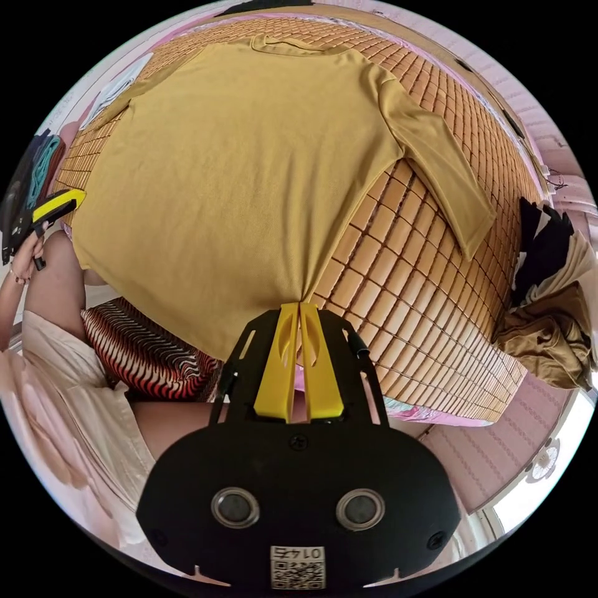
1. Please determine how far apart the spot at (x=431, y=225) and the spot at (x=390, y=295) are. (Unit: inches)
Approximately 4.2 inches.
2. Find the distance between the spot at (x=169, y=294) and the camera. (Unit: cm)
Approximately 17.5 centimetres.
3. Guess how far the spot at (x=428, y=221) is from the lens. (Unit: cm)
Approximately 16.3 centimetres.
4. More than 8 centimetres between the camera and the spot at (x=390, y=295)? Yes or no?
Yes.
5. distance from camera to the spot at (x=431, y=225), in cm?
Approximately 16.5 centimetres.
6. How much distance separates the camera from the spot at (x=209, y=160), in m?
Approximately 0.137 metres.
